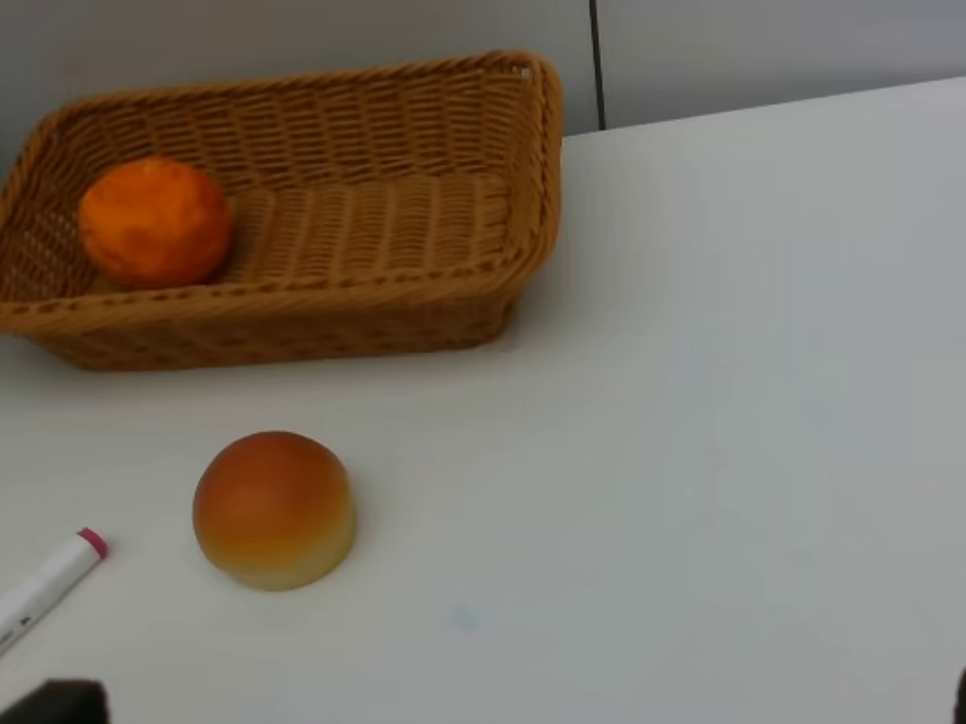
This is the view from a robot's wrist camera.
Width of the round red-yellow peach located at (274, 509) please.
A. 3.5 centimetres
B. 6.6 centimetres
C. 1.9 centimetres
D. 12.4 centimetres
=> B
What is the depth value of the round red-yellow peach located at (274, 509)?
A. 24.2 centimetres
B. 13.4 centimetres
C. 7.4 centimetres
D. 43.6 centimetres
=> D
